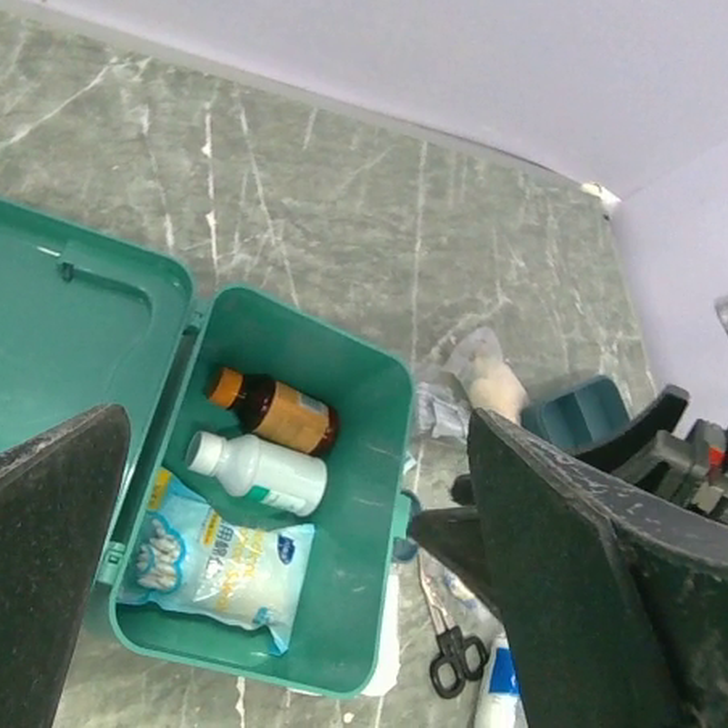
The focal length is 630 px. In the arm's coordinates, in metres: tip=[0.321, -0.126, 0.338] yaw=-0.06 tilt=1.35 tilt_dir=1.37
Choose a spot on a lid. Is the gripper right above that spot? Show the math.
Lid: pixel (16, 318)
Going straight down, the gripper lands at: (69, 559)
Gap right in the picture: about -0.064 m
Gap up in the picture: about 0.122 m
Picture right, in the arm's axes = (cos(yaw), sin(yaw)) = (cos(-0.06), sin(-0.06)) = (0.998, -0.060)
Picture up, in the arm's axes = (-sin(yaw), cos(yaw)) = (0.060, 0.998)
Move = gap right * picture right + gap up * picture up = -0.064 * (0.998, -0.060) + 0.122 * (0.060, 0.998) = (-0.057, 0.126) m
Target = tip + move = (0.321, -0.126) + (-0.057, 0.126) = (0.264, 0.000) m
Length of the move = sqrt((-0.057)^2 + 0.126^2) = 0.138 m
Lined up (within 0.02 m)? 0.138 >= 0.02, so no
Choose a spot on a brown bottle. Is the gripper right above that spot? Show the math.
Brown bottle: pixel (269, 409)
Going straight down, the gripper lands at: (69, 559)
Gap right in the picture: about 0.117 m
Gap up in the picture: about 0.109 m
Picture right, in the arm's axes = (cos(yaw), sin(yaw)) = (cos(-0.06), sin(-0.06)) = (0.998, -0.060)
Picture up, in the arm's axes = (-sin(yaw), cos(yaw)) = (0.060, 0.998)
Move = gap right * picture right + gap up * picture up = 0.117 * (0.998, -0.060) + 0.109 * (0.060, 0.998) = (0.123, 0.102) m
Target = tip + move = (0.321, -0.126) + (0.123, 0.102) = (0.444, -0.024) m
Length of the move = sqrt(0.123^2 + 0.102^2) = 0.160 m
Lined up (within 0.02 m)? 0.160 >= 0.02, so no
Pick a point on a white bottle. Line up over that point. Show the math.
White bottle: pixel (263, 471)
Going straight down, the gripper lands at: (69, 559)
Gap right in the picture: about 0.113 m
Gap up in the picture: about 0.063 m
Picture right, in the arm's axes = (cos(yaw), sin(yaw)) = (cos(-0.06), sin(-0.06)) = (0.998, -0.060)
Picture up, in the arm's axes = (-sin(yaw), cos(yaw)) = (0.060, 0.998)
Move = gap right * picture right + gap up * picture up = 0.113 * (0.998, -0.060) + 0.063 * (0.060, 0.998) = (0.117, 0.056) m
Target = tip + move = (0.321, -0.126) + (0.117, 0.056) = (0.438, -0.070) m
Length of the move = sqrt(0.117^2 + 0.056^2) = 0.130 m
Lined up before the move (within 0.02 m)? 0.130 >= 0.02, so no
